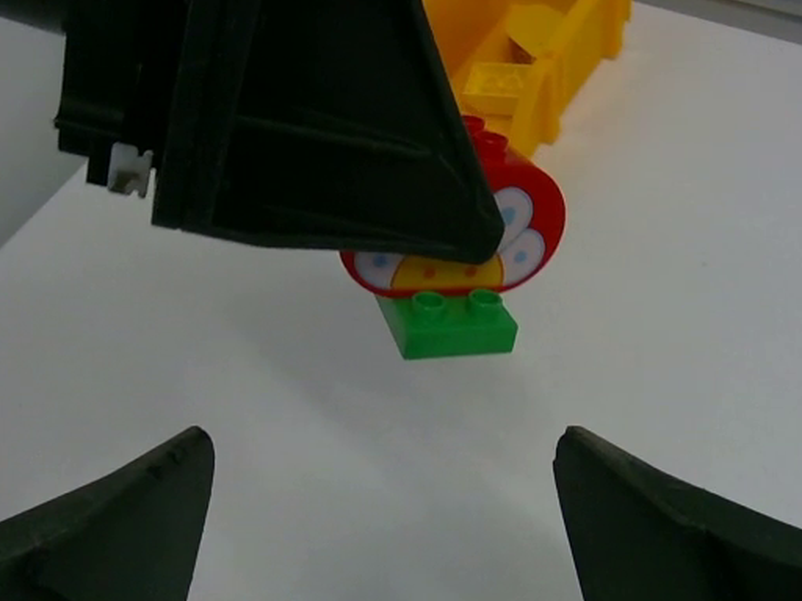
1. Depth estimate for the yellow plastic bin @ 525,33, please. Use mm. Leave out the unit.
486
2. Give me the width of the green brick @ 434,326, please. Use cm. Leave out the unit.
1.5
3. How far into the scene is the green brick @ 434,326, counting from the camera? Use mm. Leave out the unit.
159
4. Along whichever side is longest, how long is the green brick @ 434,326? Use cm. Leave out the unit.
3.3
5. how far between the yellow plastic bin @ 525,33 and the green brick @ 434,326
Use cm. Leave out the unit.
41.8
